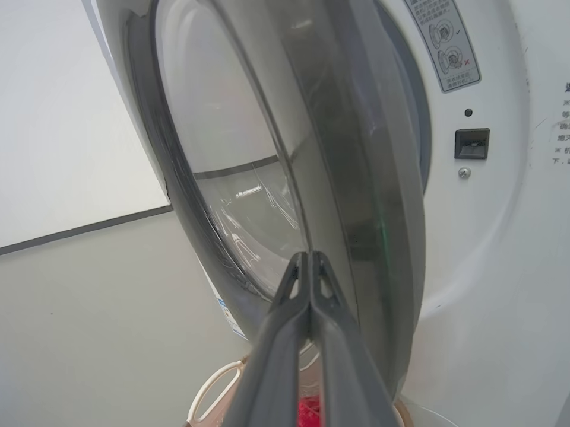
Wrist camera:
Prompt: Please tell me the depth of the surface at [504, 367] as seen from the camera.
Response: Looks like 231 mm.

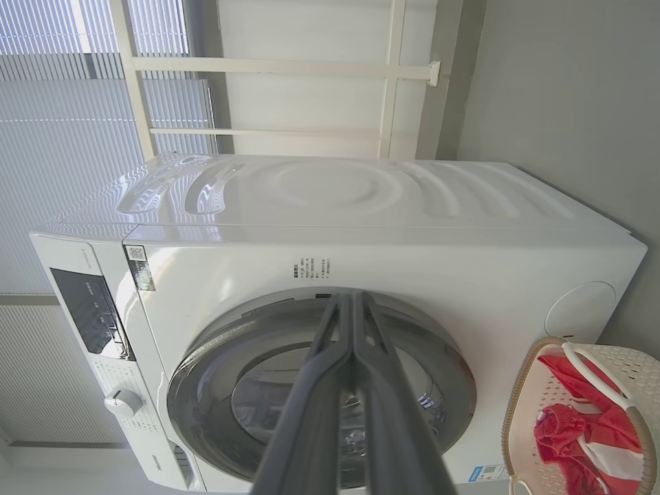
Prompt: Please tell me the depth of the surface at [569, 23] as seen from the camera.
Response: Looks like 544 mm.

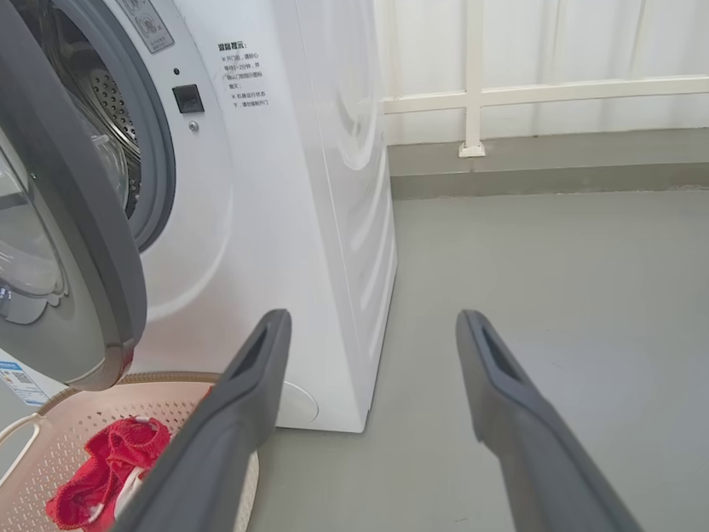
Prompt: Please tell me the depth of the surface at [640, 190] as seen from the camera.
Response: Looks like 940 mm.

